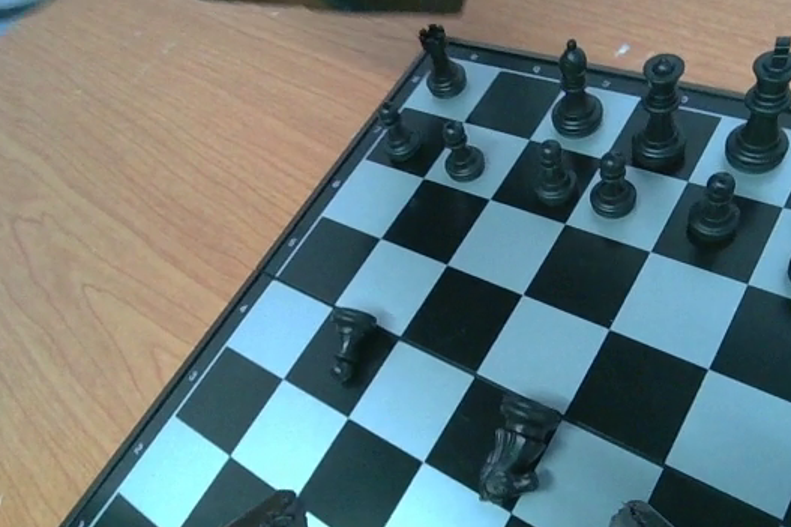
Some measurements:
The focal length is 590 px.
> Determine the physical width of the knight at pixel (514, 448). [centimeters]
1.4 centimetres.
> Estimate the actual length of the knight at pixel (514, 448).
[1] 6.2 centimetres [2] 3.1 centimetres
[2]
